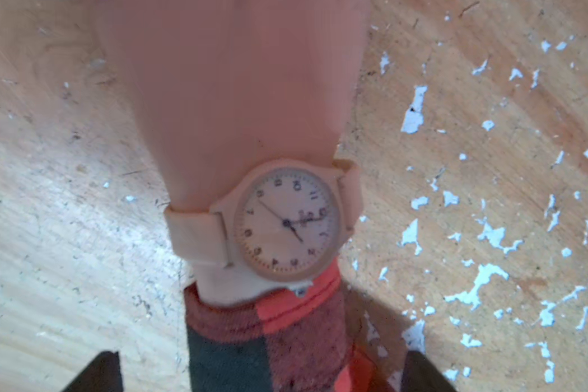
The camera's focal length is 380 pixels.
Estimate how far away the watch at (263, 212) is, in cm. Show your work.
Real size ≈ 2.9 cm
Opposite edges: (263, 164), (263, 278)
Apparent size = 278 − 164 = 114 px
Depth = focal length × real size ÷ apparent size = 380 × 2.9 ÷ 114 = 9.7 cm
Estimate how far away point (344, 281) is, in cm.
17.2
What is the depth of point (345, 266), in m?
0.17
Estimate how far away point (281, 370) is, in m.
0.11
